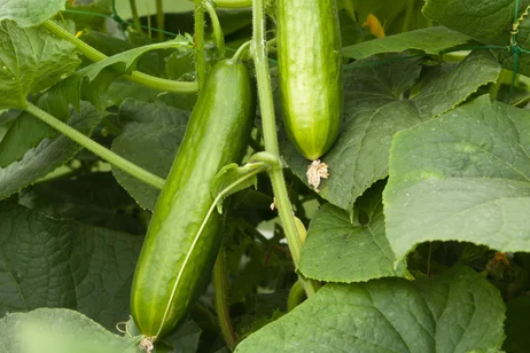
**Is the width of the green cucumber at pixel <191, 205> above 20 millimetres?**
Yes

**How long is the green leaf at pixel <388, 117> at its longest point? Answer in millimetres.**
154

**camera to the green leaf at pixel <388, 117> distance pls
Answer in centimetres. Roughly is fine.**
88

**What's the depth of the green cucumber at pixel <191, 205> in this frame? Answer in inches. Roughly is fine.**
34

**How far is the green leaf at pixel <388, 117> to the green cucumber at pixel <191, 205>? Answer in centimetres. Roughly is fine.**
15

